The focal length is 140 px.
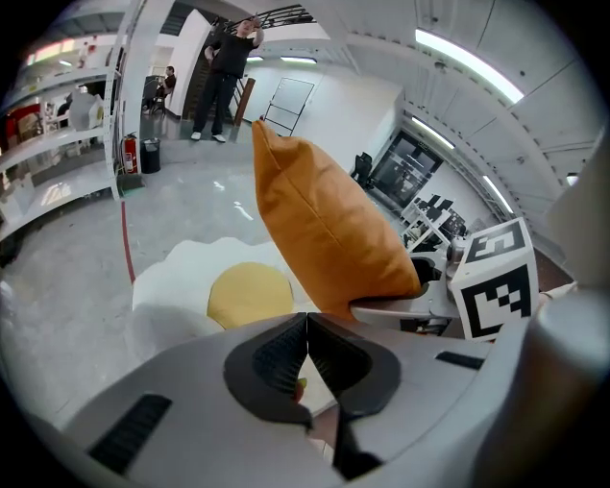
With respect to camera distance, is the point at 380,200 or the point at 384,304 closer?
the point at 384,304

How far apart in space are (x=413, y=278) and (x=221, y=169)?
7.151ft

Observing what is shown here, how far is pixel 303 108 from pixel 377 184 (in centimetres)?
347.7

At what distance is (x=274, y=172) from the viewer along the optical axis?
95mm

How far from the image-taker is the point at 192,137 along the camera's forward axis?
1.247 metres

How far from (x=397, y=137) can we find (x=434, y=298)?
5.953 meters

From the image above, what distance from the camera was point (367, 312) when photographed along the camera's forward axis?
13.4 centimetres

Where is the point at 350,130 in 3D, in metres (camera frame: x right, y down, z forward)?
(1.012, -2.560, 2.681)

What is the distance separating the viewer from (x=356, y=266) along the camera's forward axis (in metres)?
0.122

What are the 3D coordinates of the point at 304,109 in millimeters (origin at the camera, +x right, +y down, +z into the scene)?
(-27, -3435, 2887)

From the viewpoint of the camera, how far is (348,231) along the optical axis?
112 mm

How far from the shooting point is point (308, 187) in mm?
100

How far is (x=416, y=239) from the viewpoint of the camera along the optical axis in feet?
8.535

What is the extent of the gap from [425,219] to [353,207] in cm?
308.1

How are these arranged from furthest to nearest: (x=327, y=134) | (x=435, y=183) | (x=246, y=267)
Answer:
(x=435, y=183) → (x=327, y=134) → (x=246, y=267)

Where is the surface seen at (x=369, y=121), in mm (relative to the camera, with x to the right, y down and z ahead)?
(1391, -2654, 2422)

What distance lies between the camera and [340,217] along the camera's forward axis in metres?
0.109

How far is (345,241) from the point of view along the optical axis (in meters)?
0.113

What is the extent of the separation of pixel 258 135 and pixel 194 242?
2.139ft

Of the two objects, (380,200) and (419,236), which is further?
(380,200)

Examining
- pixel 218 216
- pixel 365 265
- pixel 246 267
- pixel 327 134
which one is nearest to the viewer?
pixel 365 265

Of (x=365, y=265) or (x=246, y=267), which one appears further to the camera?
(x=246, y=267)

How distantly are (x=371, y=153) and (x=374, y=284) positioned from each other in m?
4.093
